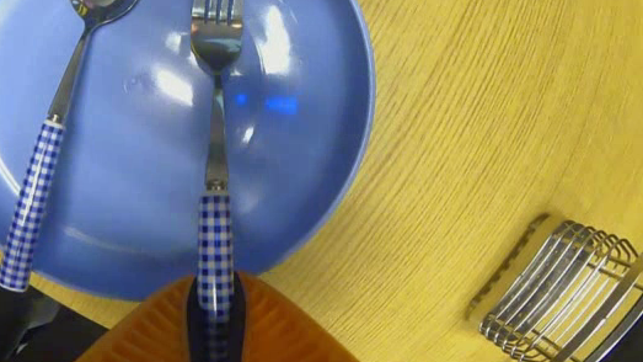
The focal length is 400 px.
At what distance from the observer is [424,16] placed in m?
0.19

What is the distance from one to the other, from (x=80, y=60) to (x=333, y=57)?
0.11 m

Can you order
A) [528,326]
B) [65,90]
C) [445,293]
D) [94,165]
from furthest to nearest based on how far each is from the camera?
[445,293] > [528,326] > [94,165] > [65,90]

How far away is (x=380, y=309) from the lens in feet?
0.74

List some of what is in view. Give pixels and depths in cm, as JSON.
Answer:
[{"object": "blue plate", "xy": [307, 155], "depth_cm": 17.5}, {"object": "fork", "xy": [216, 67], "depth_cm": 15.4}, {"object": "table", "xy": [432, 31], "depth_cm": 19.2}]

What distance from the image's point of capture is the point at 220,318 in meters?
0.12

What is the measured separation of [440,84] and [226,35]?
0.11 m

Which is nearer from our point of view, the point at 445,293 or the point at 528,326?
the point at 528,326

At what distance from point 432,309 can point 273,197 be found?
0.14m

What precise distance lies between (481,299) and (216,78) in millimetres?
224

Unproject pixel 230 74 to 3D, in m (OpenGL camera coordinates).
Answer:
(-0.038, 0.052, -0.164)

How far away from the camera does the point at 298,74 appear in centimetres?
17.1

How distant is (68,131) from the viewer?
0.15 m

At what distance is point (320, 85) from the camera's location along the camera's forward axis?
0.17m

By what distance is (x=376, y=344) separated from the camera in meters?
0.23

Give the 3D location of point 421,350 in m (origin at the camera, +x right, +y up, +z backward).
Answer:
(0.074, -0.132, -0.248)

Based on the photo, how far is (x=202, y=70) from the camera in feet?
0.54
